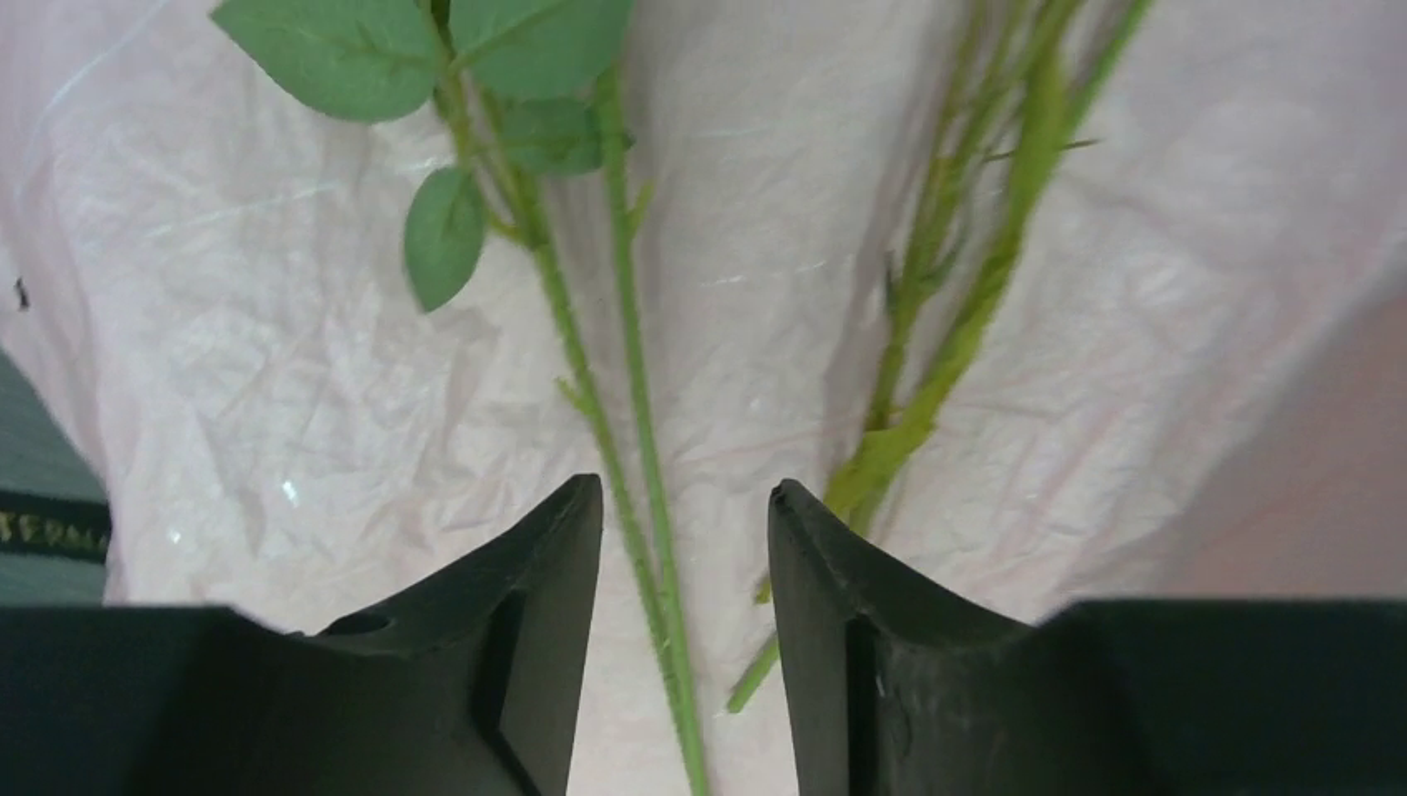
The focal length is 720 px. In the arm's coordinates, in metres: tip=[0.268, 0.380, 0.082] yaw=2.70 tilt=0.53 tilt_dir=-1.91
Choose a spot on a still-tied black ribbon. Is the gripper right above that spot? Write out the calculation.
Still-tied black ribbon: at (50, 526)
Going straight down, the gripper lands at: (696, 395)
Error right in the image ≈ -0.219 m
Error up in the image ≈ -0.052 m
Image right, in the arm's axes = (cos(yaw), sin(yaw)) = (cos(2.70), sin(2.70)) = (-0.904, 0.427)
Image up, in the arm's axes = (-sin(yaw), cos(yaw)) = (-0.427, -0.904)
Move = error right · image right + error up · image up = -0.219 · (-0.904, 0.427) + (-0.052) · (-0.427, -0.904) = (0.220, -0.047) m
Target = tip + move = (0.268, 0.380) + (0.220, -0.047) = (0.488, 0.333) m
Length of the move = √(0.220² + (-0.047)²) = 0.225 m
Lined up (within 0.02 m)? 0.225 ≥ 0.02, so no
